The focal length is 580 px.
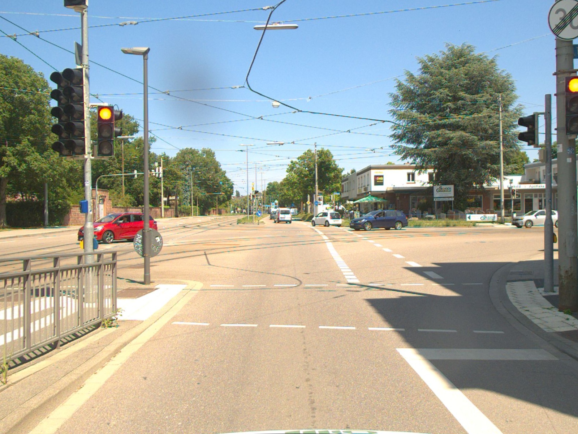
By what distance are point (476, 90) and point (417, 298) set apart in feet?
183

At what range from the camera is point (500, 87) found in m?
62.7

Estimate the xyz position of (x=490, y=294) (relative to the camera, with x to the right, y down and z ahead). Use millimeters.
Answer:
(3662, 1353, 10559)

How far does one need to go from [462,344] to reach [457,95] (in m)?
57.6

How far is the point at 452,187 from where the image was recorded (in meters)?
62.7

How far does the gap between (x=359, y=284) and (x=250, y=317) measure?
4039mm

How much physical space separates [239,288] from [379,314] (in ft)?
12.0

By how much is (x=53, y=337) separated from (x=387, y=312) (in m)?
4.92

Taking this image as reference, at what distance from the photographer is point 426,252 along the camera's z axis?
20812 mm

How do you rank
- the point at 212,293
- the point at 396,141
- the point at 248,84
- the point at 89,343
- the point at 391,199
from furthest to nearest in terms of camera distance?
the point at 391,199 > the point at 396,141 > the point at 248,84 > the point at 212,293 > the point at 89,343

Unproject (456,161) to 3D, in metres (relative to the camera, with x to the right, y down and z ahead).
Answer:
(17.91, -5.61, 61.83)

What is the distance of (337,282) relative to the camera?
12570 millimetres

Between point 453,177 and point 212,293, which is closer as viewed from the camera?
point 212,293

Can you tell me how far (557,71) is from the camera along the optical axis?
28.2 ft

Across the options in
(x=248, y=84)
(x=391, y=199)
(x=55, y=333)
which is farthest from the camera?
(x=391, y=199)

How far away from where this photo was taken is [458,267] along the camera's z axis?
15.4 meters

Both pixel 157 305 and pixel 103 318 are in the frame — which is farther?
pixel 157 305

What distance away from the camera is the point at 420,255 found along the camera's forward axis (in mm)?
19307

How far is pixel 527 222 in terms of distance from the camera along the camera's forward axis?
46.6 metres

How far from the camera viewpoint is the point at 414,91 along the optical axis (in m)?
65.3

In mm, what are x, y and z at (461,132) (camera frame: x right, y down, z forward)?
(17015, -7958, 57183)

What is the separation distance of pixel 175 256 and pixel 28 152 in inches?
1430
